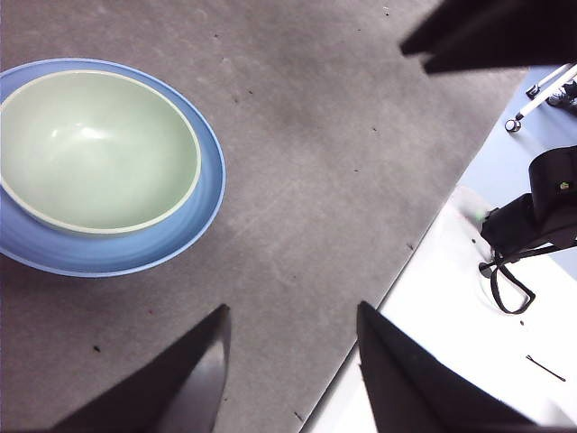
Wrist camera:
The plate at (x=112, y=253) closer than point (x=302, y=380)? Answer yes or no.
Yes
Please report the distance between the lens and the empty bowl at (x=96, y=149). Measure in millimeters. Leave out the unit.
334
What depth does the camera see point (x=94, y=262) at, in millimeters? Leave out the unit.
269
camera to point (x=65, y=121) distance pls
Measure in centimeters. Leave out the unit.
31.8
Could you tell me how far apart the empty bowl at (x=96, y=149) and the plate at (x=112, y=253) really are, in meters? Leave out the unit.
0.104
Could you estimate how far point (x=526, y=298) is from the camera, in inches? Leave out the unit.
19.6
